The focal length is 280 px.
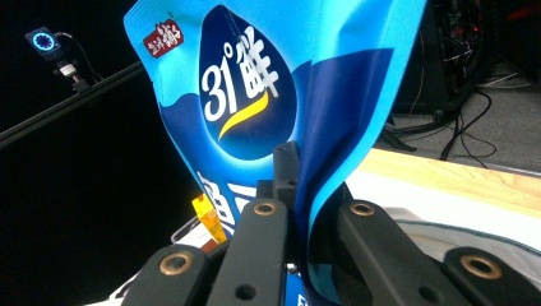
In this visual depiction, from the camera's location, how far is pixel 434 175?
471 millimetres

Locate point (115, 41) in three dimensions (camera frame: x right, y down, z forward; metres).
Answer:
(-0.583, -0.421, 1.040)

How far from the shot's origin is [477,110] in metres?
1.538

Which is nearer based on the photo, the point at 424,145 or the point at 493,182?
the point at 493,182

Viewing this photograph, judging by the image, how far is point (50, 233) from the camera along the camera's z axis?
102.7 centimetres

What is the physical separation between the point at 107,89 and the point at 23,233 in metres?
0.596

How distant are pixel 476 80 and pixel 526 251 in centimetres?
171.6

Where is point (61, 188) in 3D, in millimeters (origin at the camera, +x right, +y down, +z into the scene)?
(-772, 131, 1021)

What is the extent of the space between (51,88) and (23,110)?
11.1 cm

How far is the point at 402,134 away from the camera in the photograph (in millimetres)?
1623

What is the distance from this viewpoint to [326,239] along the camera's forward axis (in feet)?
0.262

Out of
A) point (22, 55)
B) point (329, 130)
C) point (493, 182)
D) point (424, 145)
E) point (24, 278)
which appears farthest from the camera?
point (424, 145)

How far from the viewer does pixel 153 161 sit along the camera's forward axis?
117.3cm

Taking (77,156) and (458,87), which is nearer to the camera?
(77,156)

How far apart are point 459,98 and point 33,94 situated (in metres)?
1.970

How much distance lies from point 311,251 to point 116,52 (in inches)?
47.44

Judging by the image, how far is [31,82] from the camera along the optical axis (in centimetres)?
93.1

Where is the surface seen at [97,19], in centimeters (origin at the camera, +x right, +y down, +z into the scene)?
(-62.8, -48.6, 100.3)

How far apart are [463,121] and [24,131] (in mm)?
1978

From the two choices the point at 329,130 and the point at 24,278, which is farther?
the point at 24,278

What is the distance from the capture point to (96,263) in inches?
43.99

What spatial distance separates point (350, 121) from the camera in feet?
0.224

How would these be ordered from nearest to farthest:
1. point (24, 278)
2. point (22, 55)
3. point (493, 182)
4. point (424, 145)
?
1. point (493, 182)
2. point (22, 55)
3. point (24, 278)
4. point (424, 145)
